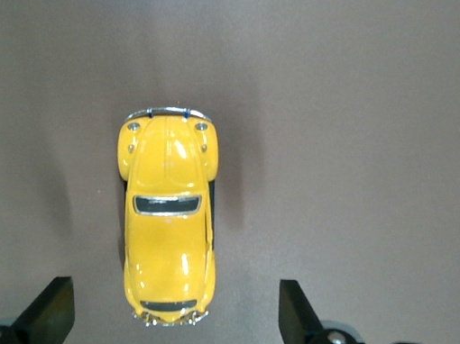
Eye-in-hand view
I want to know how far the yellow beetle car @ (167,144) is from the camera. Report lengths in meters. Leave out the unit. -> 0.156
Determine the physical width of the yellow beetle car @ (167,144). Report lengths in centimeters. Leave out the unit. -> 4.0
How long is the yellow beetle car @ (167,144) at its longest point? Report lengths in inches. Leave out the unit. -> 4.3
